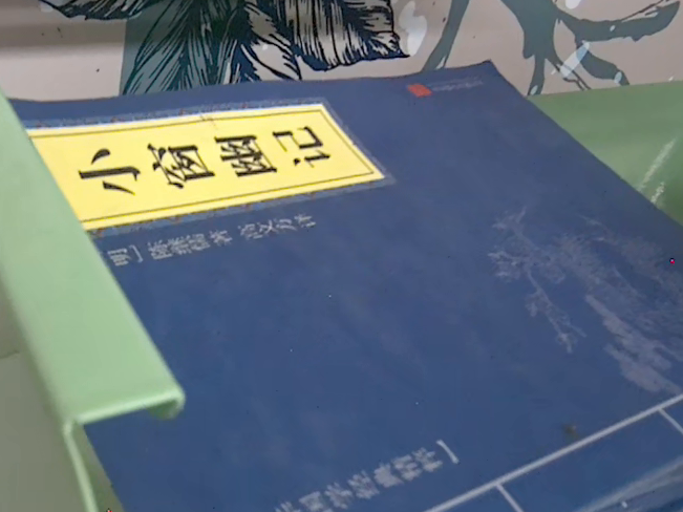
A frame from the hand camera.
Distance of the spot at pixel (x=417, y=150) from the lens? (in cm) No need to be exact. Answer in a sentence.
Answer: The spot at pixel (x=417, y=150) sits about 21 centimetres away.
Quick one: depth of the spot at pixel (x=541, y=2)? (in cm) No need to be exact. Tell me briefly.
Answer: Close to 69 centimetres.
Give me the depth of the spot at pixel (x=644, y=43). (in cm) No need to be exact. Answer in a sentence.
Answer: The spot at pixel (x=644, y=43) sits about 80 centimetres away.
